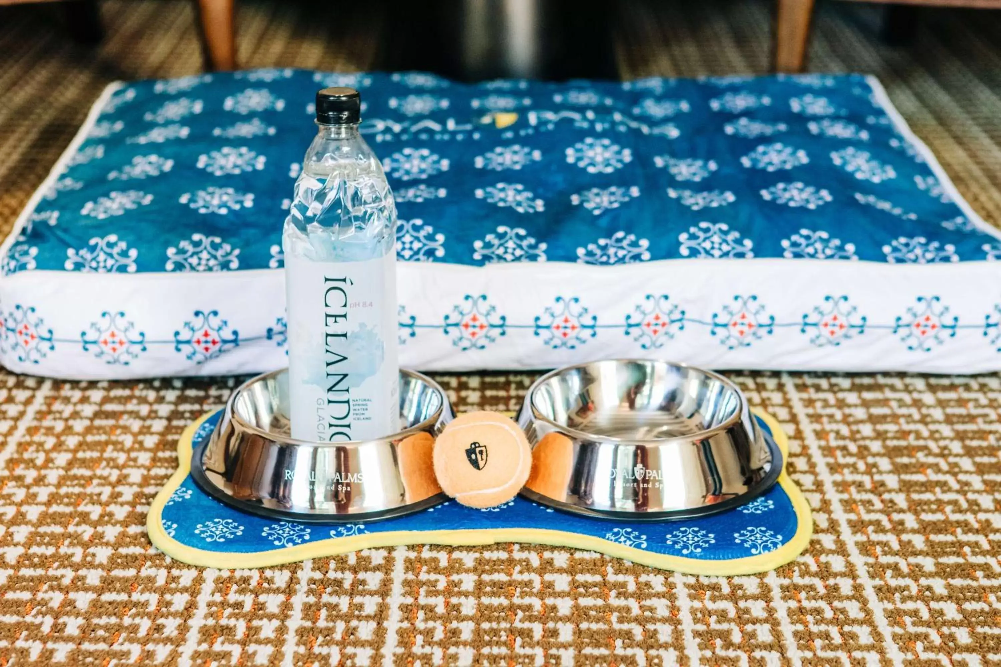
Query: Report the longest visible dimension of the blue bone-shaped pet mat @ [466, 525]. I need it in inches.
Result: 18.4 in.
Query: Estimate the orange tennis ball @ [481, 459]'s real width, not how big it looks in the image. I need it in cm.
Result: 6.8 cm.
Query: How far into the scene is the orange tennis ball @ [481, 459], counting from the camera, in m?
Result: 1.169 m.
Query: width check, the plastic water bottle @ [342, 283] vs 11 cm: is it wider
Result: No.
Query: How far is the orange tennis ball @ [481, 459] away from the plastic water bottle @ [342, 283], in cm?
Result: 15.8 cm.
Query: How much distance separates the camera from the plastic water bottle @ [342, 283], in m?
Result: 1.134 m.
